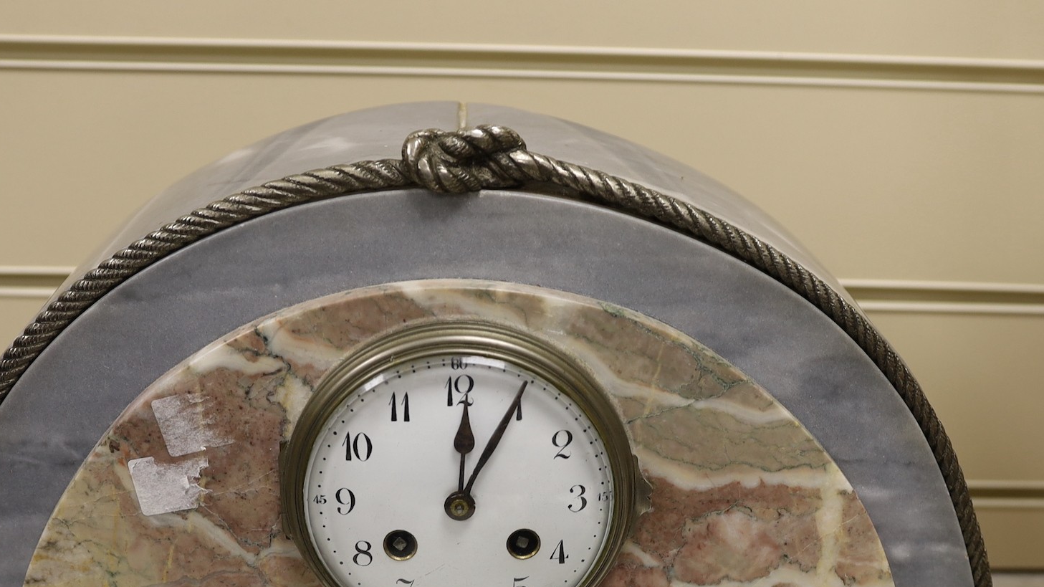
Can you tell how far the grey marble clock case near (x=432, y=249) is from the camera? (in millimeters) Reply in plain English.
The grey marble clock case near (x=432, y=249) sits about 542 mm away.
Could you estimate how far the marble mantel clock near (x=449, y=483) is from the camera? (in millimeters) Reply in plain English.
Estimated at 541 mm.
